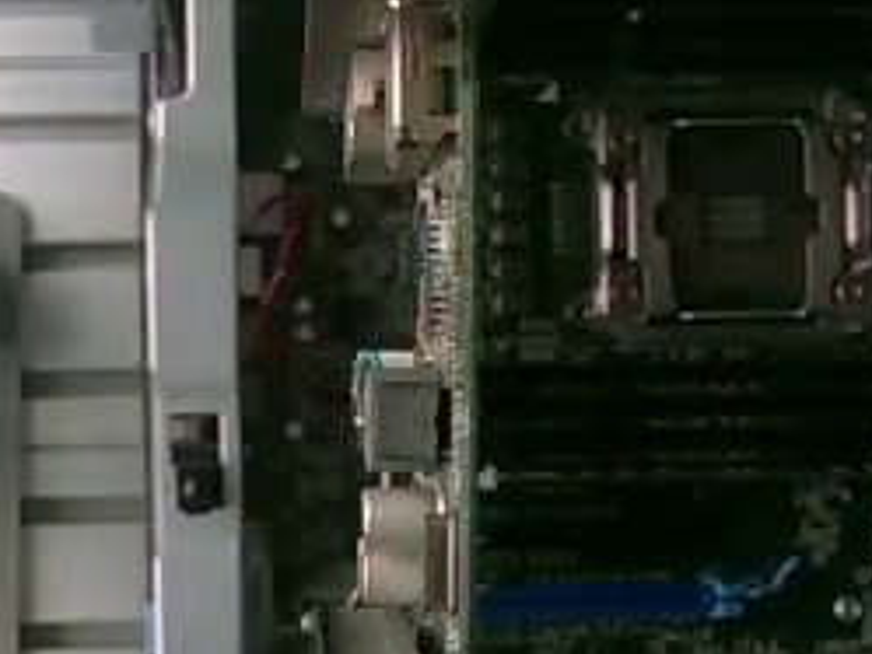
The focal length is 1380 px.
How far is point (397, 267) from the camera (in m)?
0.419
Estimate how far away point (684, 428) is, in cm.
42.0
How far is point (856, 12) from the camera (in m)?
0.418
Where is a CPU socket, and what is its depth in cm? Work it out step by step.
Location: (730, 201)
Edges: (731, 99), (731, 327)
Span in pixels = 327 - 99 = 228 px
Actual span ≈ 7.0 cm
Depth = focal length · actual span / span in pixels = 1380 · 7.0 / 228 = 42.4 cm
